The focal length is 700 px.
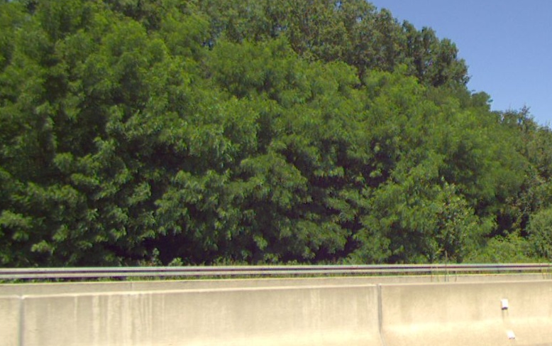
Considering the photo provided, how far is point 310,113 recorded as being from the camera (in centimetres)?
3439

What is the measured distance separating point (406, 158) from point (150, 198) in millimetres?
13748

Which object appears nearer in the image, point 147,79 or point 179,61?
point 147,79

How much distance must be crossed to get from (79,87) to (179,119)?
188 inches

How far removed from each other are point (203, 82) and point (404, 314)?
2955 centimetres

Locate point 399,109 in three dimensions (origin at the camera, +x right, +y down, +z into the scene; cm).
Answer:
(678, -330, 3782)

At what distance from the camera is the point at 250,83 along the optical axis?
1460 inches

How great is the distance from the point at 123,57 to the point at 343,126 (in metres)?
13.2

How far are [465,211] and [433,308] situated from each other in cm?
3271

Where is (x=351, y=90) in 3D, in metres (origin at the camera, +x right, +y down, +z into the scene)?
(4.37, -4.47, 39.70)

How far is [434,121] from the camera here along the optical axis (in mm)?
43771

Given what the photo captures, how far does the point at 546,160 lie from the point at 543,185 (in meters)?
5.16

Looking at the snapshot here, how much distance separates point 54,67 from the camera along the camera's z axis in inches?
1031

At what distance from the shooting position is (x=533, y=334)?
8083 mm

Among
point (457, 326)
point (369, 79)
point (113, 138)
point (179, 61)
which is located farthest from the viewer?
point (369, 79)

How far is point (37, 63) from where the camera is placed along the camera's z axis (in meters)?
26.0

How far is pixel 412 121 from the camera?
37.7 metres

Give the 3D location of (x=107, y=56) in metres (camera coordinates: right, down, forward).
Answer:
(-6.54, -4.38, 29.06)

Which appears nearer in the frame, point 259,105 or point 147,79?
point 147,79

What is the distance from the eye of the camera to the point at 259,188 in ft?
100

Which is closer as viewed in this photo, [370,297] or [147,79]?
[370,297]

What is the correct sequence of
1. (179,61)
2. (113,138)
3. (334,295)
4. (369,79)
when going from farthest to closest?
(369,79), (179,61), (113,138), (334,295)

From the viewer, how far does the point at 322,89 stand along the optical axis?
36.8 m
